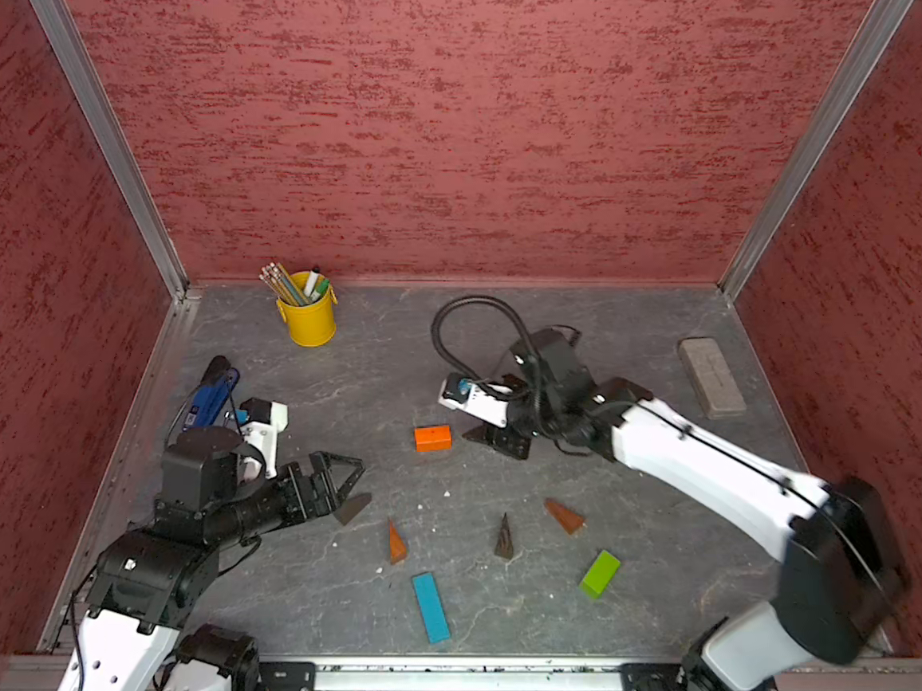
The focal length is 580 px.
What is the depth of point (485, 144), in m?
0.993
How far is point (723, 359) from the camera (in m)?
1.075
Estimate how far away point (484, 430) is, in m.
0.754
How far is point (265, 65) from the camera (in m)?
0.892
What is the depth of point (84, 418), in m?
0.941
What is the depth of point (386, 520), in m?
0.904
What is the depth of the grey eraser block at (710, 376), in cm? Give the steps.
Real size ≈ 16.4 cm
Edge pixels: (691, 337), (730, 415)
Size in pixels = √((730 - 691)² + (415 - 337)²) = 87 px
Depth = focal length × real size / size in pixels = 580 × 16.4 / 87 = 109.3 cm
